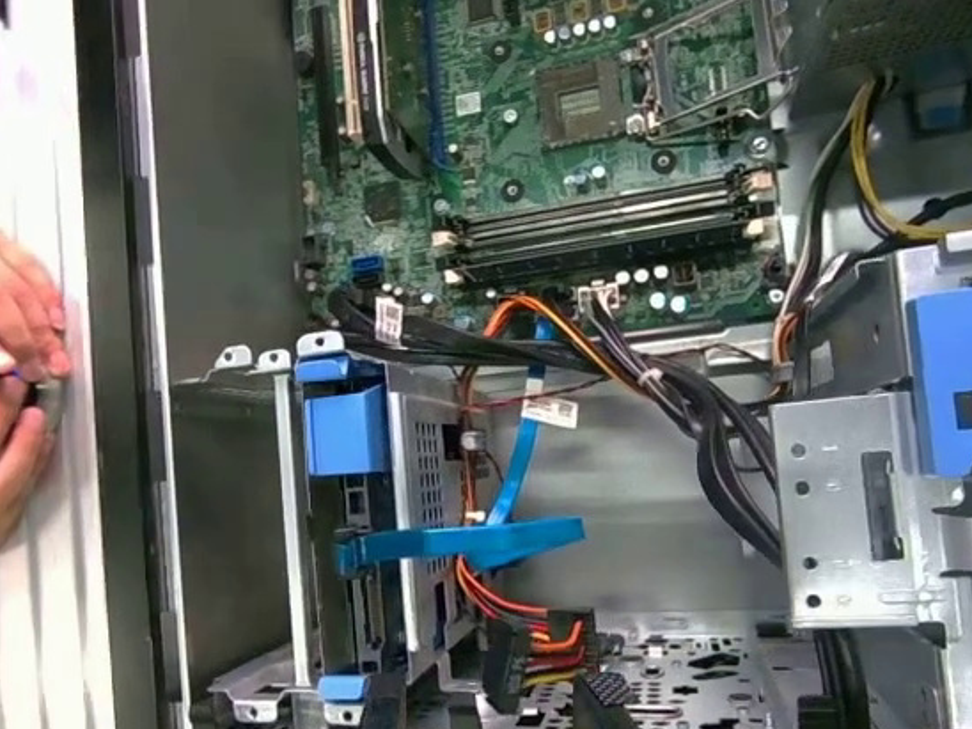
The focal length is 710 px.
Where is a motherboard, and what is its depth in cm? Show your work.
Pixel: (568, 153)
Edges: (304, 164), (774, 164)
Size in the image = 774 − 304 = 470 px
Real size ≈ 24.9 cm
Depth = focal length × real size / size in the image = 710 × 24.9 / 470 = 37.6 cm
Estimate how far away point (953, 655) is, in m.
0.18
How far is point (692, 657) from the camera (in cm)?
31.1
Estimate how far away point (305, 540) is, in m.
0.24
